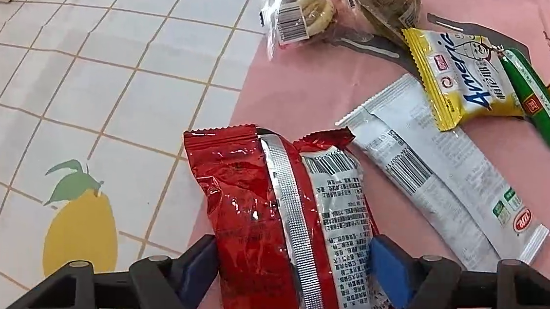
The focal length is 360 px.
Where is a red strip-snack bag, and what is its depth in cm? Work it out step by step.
Position in the image: (293, 223)
Edge pixels: (219, 252), (370, 217)
Apparent span = √((370 - 219)² + (252 - 217)²) = 155 px
Physical span ≈ 6.4 cm
Distance from the camera = focal length × physical span / apparent span = 360 × 6.4 / 155 = 14.9 cm
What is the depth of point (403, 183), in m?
0.183
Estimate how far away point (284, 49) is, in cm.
21.7
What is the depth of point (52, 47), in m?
0.206
